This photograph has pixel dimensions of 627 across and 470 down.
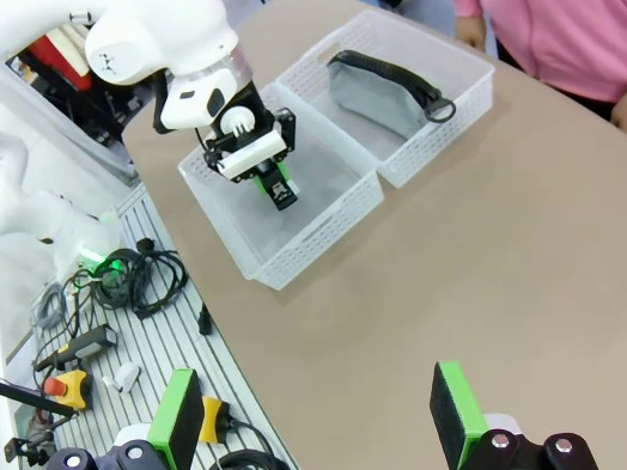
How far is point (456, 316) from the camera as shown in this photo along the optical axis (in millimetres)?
469

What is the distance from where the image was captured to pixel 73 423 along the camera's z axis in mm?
820

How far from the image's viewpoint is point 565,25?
528mm

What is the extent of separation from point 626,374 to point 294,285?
426 mm

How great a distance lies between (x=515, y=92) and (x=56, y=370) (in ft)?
3.542

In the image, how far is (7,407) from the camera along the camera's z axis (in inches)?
32.79

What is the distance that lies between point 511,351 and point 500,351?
0.040ft

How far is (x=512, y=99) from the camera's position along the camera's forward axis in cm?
56.8

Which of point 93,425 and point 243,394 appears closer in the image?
point 243,394

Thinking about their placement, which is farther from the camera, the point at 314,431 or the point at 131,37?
the point at 314,431

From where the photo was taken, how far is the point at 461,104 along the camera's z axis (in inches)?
20.46

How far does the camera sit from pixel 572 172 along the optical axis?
1.576ft

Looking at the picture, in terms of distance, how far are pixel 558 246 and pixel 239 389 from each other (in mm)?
538

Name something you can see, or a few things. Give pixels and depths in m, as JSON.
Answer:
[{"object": "tool rack", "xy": [120, 317], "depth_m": 0.899}, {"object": "grey pouch", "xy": [376, 93], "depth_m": 0.607}]

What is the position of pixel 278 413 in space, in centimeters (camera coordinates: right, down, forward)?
(-4.3, 21.9, 50.4)

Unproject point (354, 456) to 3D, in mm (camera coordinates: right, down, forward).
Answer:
(47, 246, 441)

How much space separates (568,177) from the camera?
0.480 m

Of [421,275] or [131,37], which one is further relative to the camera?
[421,275]
